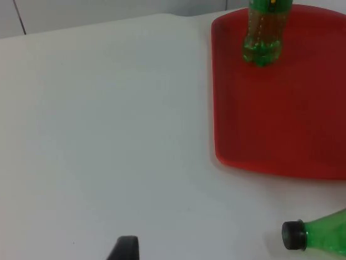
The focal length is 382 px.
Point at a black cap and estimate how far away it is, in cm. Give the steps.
Pixel: (294, 235)
Edge pixels: (294, 221), (294, 249)
Size in the image = 249 - 221 = 28 px
Physical size ~ 2.9 cm
Depth = focal length * physical size / size in the image = 382 * 2.9 / 28 = 39.6 cm
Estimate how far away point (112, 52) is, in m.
0.671
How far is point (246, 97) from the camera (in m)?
0.577
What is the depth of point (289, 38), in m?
0.670
